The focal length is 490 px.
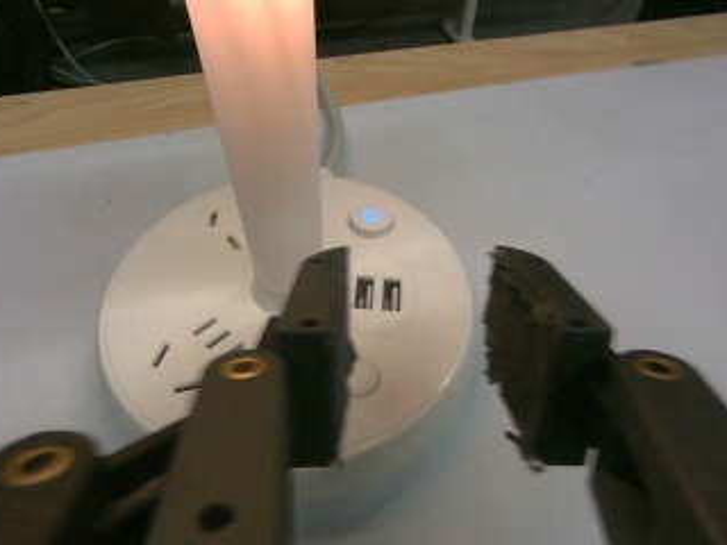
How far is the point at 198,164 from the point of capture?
0.793 feet

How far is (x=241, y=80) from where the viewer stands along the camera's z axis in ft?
0.318

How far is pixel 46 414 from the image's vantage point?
0.159 m

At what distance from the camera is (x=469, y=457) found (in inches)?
6.02

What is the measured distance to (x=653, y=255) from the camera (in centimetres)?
21.2

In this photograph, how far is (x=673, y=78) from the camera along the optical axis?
31.3cm

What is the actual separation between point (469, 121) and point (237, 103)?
0.198 m

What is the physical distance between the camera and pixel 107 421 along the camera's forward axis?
158 mm

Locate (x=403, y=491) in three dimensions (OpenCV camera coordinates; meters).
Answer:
(0.012, 0.065, 0.146)

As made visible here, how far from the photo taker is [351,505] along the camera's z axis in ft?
0.469

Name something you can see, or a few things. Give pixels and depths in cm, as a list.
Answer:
- blue light (371, 221): 17.3 cm
- glowing white stem (262, 137): 10.7 cm

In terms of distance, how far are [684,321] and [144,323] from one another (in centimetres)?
19.6

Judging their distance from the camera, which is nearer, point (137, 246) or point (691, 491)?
point (691, 491)

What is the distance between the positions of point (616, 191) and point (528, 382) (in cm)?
19.3

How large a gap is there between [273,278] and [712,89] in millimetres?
321

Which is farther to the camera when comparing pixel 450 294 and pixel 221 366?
pixel 450 294

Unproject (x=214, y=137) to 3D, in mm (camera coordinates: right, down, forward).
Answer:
(-77, -70, 256)
